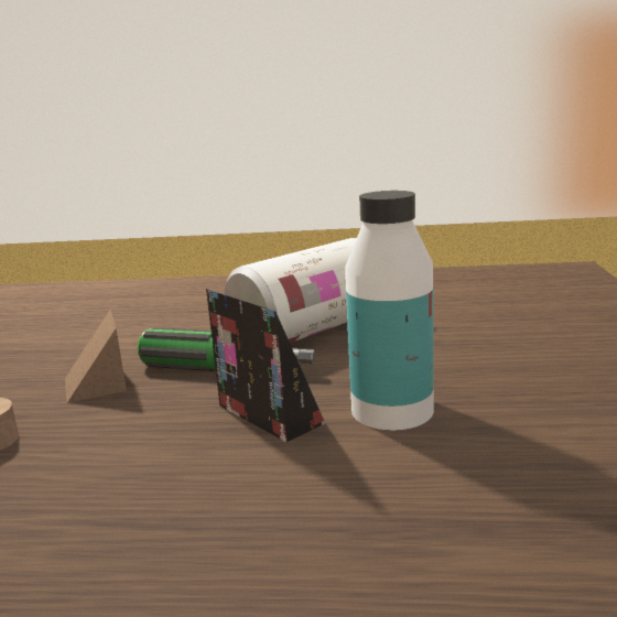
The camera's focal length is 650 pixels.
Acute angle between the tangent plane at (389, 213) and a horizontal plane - 90 degrees
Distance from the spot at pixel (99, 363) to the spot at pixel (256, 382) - 12cm
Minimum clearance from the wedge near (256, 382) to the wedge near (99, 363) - 7cm
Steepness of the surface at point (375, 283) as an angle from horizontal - 90 degrees
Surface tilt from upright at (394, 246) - 24 degrees
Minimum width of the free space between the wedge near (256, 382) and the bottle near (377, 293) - 2cm
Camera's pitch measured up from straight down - 72 degrees
